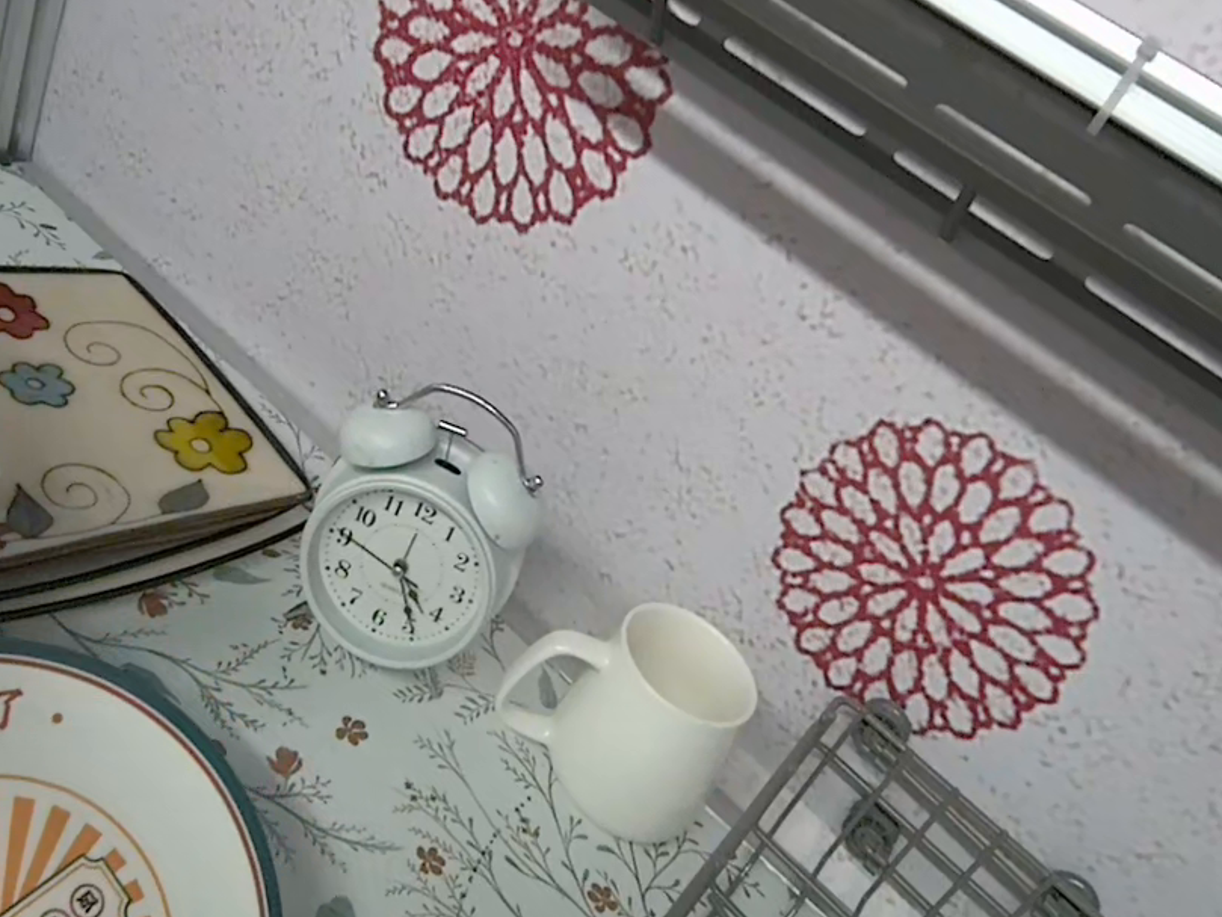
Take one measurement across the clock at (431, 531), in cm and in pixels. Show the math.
Physical size ≈ 10.6 cm
Edges: (320, 486), (518, 566)
Size in pixels = √((518 − 320)² + (566 − 486)²) = 214 px
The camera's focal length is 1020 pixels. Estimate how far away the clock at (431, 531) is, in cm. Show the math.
Distance = focal length × physical size ÷ size in pixels = 1020 × 10.6 ÷ 214 = 50.5 cm
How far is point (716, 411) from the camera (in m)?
0.595
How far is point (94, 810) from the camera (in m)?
0.354
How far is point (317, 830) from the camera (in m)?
0.462
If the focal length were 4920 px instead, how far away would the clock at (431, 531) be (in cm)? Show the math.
Distance = focal length × physical size ÷ size in pixels = 4920 × 10.6 ÷ 214 = 243.7 cm
